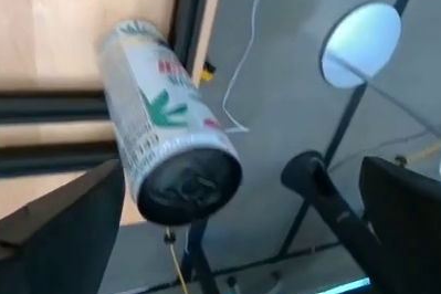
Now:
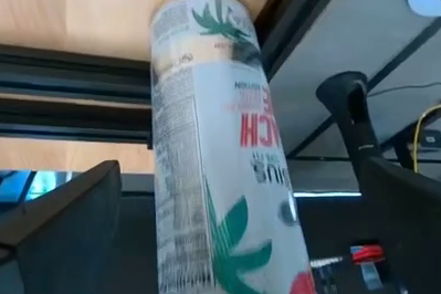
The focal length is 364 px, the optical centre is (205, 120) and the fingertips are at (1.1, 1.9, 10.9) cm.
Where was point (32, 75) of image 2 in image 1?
[15, 106]
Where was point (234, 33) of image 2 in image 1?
[149, 33]
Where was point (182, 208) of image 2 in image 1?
[128, 108]
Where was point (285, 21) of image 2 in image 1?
[182, 30]
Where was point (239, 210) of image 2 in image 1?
[162, 94]
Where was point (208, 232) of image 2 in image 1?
[144, 108]
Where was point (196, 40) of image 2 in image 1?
[124, 39]
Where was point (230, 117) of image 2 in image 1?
[151, 62]
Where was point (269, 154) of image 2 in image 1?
[179, 76]
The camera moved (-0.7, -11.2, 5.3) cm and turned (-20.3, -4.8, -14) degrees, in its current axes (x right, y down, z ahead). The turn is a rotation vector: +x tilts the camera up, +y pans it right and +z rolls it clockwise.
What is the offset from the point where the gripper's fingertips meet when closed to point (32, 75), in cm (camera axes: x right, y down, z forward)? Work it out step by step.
Same point in image 1: (15, 106)
Lens distortion: small
Without the rotation = (15, 106) rotated by (20.3, 4.8, 14) degrees = (61, -73)
Parallax in y = -73 - 75 = -148 px
Pixels from centre = -73 - 120 = -193 px
Depth = (focal length * move down - pixels from centre * move ahead) / parallax = (364 * (-11.2) - (-193) * 5.3) / (-148) = (-4076.8 - (-1022.9)) / (-148) = -3053.9 / (-148) = 20.6 cm
Right of the camera = (x - centre x) * depth / focal length = (32 - 205) * 20.6 / 364 = -9.8 cm
Down from the camera = (y - centre y) * depth / focal length = (75 - 120) * 20.6 / 364 = -2.5 cm
Offset = (right, down, depth) - fingertips = (-9.8, -2.5, 20.6) - (1.1, 1.9, 10.9) = (-10.9, -4.4, 9.7) cm
Would closing now pinch that exact spot? no
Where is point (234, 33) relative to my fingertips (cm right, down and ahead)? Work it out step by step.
Same point in image 1: (149, 33)
Lens distortion: small
Without the rotation = (149, 33) rotated by (20.3, 4.8, 14) degrees = (217, -130)
Parallax in y = -130 - 33 = -163 px
Pixels from centre = -130 - 120 = -250 px
Depth = (focal length * move down - pixels from centre * move ahead) / parallax = (364 * (-11.2) - (-250) * 5.3) / (-163) = (-4076.8 - (-1325)) / (-163) = -2751.8 / (-163) = 16.9 cm
Right of the camera = (x - centre x) * depth / focal length = (234 - 205) * 16.9 / 364 = 1.3 cm
Down from the camera = (y - centre y) * depth / focal length = (33 - 120) * 16.9 / 364 = -4.0 cm
Offset = (right, down, depth) - fingertips = (1.3, -4.0, 16.9) - (1.1, 1.9, 10.9) = (0.2, -5.9, 6.0) cm
Would closing now pinch that exact spot? no
